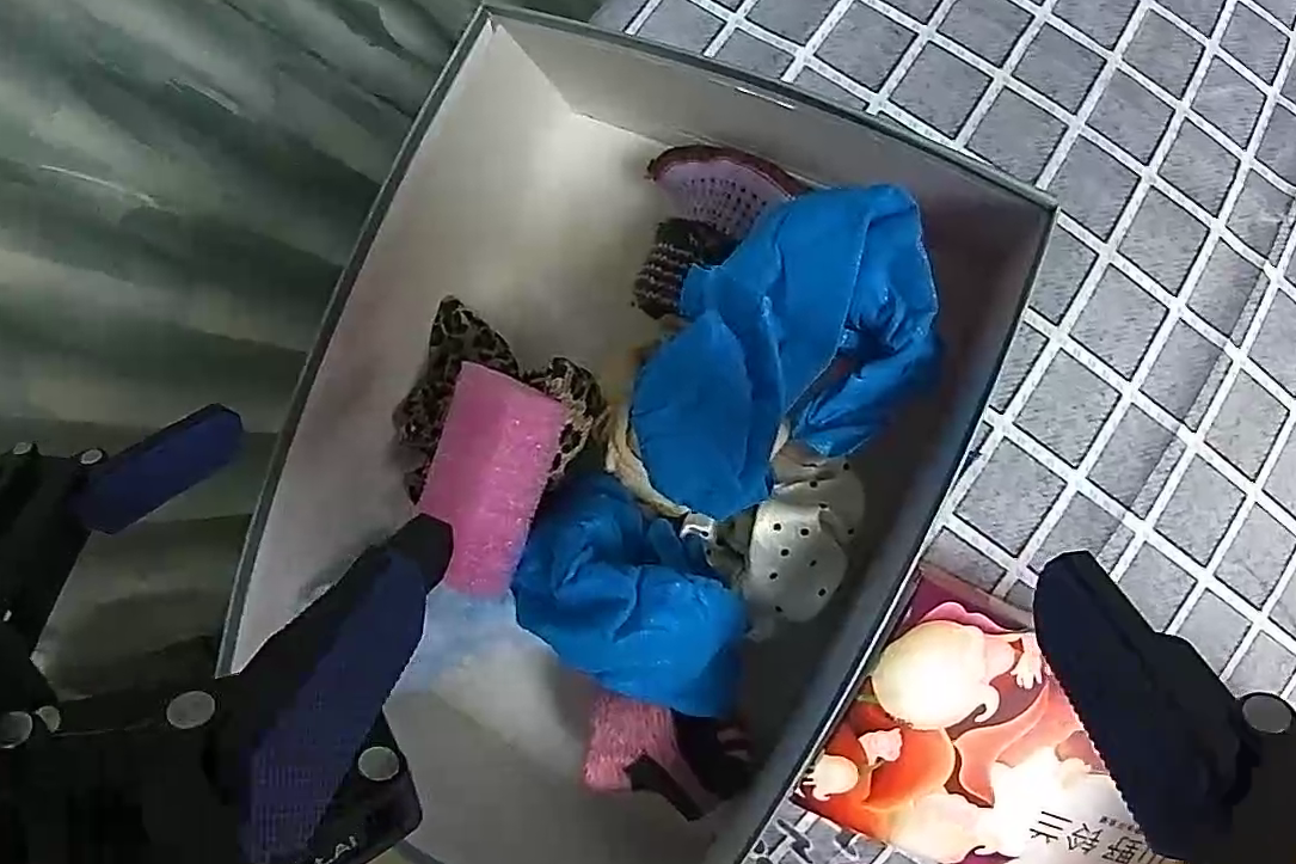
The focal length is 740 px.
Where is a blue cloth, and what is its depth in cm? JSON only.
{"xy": [833, 276], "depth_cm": 19.2}
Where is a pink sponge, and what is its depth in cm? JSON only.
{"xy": [493, 454], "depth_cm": 21.9}
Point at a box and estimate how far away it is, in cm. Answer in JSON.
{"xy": [521, 201], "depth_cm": 31.6}
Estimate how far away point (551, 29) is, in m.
0.232
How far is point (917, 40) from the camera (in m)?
0.303
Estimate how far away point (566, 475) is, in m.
0.250
